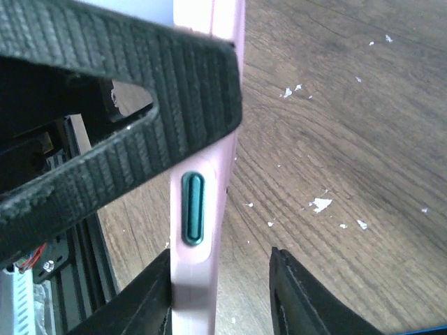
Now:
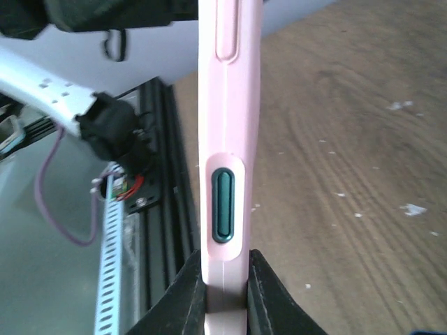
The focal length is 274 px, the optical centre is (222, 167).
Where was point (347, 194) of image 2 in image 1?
[256, 202]
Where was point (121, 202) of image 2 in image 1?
[28, 271]
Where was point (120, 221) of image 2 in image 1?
[30, 296]
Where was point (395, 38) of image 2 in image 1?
[277, 20]
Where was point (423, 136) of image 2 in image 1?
[317, 120]
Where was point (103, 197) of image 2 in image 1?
[10, 270]
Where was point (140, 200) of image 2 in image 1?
[48, 264]
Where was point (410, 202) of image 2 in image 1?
[316, 196]
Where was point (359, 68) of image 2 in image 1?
[248, 58]
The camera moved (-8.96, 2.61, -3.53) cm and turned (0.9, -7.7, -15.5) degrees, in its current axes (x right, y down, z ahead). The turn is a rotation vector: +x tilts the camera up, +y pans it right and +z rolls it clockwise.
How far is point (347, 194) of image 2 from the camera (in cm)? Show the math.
In image 1: (256, 202)
Lens distortion: small
Without the rotation = (256, 202) rotated by (-0.9, 7.7, 15.5) degrees = (282, 220)
Parallax in x = 282 - 347 = -65 px
Pixels from centre = 282 - 222 = 60 px
Depth = (focal length · move right - pixels from centre · move ahead) / parallax = (274 · (-8.96) - 60 · (-3.53)) / (-65) = (-2455.04 - (-211.8)) / (-65) = -2243.24 / (-65) = 34.5 cm
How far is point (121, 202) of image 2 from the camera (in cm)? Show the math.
In image 1: (28, 271)
Lens distortion: small
Without the rotation = (28, 271) rotated by (-0.9, 7.7, 15.5) degrees = (59, 220)
Parallax in x = 59 - 121 = -62 px
Pixels from centre = 59 - 222 = -163 px
Depth = (focal length · move right - pixels from centre · move ahead) / parallax = (274 · (-8.96) - (-163) · (-3.53)) / (-62) = (-2455.04 - 575.39) / (-62) = -3030.43 / (-62) = 48.9 cm
